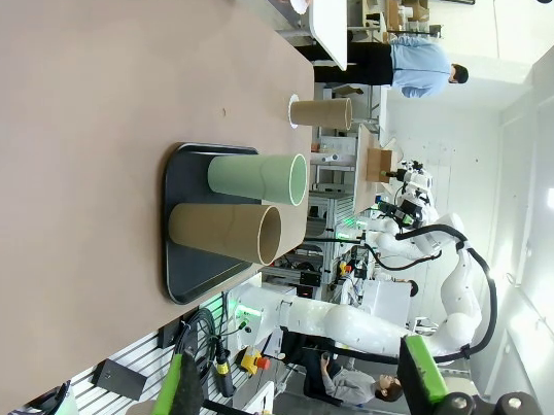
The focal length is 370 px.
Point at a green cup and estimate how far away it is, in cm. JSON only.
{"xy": [275, 178], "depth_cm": 58.1}
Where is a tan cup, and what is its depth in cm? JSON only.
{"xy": [238, 232], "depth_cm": 50.1}
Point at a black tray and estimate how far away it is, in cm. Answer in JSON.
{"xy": [193, 271], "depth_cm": 64.0}
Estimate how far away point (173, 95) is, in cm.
52.2
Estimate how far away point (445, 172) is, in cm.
458.6
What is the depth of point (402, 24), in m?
3.704
